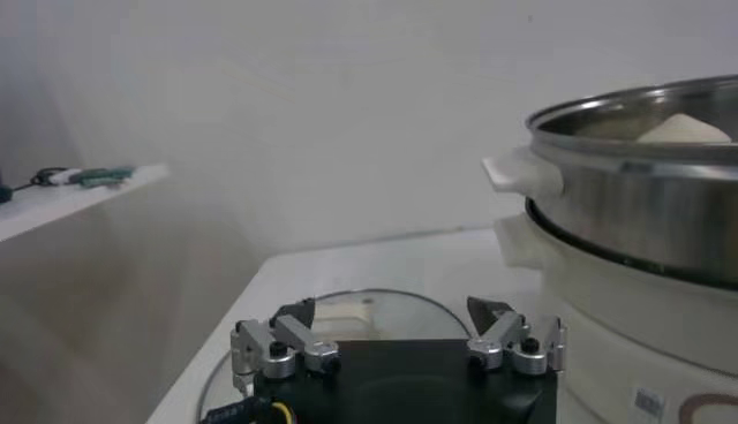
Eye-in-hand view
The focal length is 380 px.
**Question:** the surface at column 612, row 406 further than 47 centimeters from cam
[A] No
[B] Yes
**Answer:** [A]

**Question:** Let me check the distance from the surface at column 612, row 406 to the surface at column 187, row 278.
[A] 71.9 centimeters
[B] 156.6 centimeters
[C] 340.9 centimeters
[D] 742.3 centimeters
**Answer:** [A]

**Question:** What depth does the camera see the surface at column 187, row 278 at?
[A] 45.1 centimeters
[B] 74.4 centimeters
**Answer:** [B]

**Question:** When you look at this picture and think about how far things are from the camera, which would you say is nearer, the surface at column 227, row 127 or the surface at column 527, row 233?
[A] the surface at column 527, row 233
[B] the surface at column 227, row 127
**Answer:** [A]

**Question:** How far is the surface at column 227, row 127 away from the surface at column 276, row 179?
[A] 63.6 centimeters
[B] 20.6 centimeters
[C] 11.7 centimeters
[D] 36.2 centimeters
**Answer:** [C]

**Question:** Which object lies further away from the lens, the surface at column 63, row 263 or the surface at column 502, row 51?
[A] the surface at column 63, row 263
[B] the surface at column 502, row 51
**Answer:** [A]

